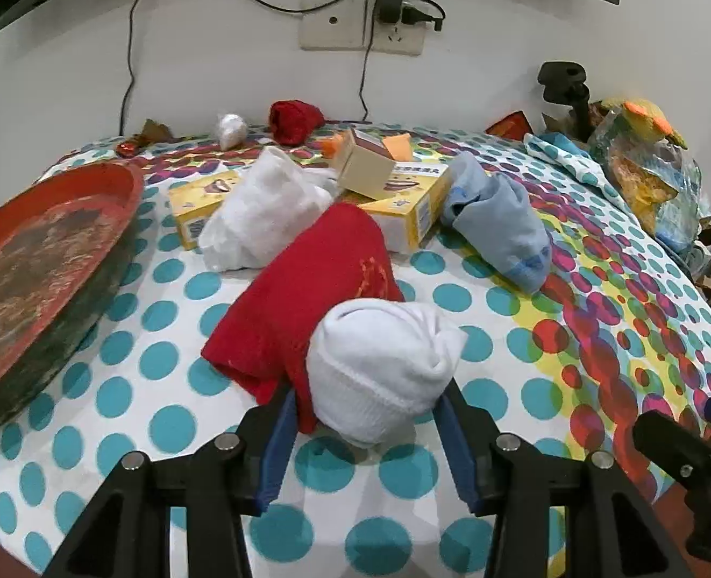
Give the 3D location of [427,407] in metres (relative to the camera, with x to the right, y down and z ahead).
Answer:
(0.023, 0.037, 0.098)

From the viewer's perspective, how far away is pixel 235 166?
31.3 centimetres

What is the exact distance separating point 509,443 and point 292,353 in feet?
0.245

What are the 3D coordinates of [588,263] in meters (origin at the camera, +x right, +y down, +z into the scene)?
(0.197, -0.021, 0.229)

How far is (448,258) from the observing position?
0.222 meters

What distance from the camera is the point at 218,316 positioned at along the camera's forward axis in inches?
6.83

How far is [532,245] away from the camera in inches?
7.20

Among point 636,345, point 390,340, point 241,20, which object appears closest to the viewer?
point 390,340

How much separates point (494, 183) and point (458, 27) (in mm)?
354

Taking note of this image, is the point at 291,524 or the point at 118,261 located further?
the point at 118,261

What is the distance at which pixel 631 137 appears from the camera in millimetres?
373

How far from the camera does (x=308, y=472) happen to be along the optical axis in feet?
0.385

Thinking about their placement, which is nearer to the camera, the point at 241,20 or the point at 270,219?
the point at 270,219

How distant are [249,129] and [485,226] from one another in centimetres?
37.5

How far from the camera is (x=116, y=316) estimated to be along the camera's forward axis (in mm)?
167

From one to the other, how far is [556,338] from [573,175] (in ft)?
1.176

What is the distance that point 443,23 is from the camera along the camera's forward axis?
34.8 cm

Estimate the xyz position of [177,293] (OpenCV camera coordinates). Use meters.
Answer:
(-0.111, 0.002, 0.185)

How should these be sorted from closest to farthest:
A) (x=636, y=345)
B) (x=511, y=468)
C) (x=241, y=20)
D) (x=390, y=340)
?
(x=511, y=468) → (x=390, y=340) → (x=636, y=345) → (x=241, y=20)

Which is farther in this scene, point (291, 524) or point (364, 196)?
point (364, 196)

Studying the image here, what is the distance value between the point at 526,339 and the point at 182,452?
7.35 inches

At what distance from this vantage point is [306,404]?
0.107 m

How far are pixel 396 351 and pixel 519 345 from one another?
111mm
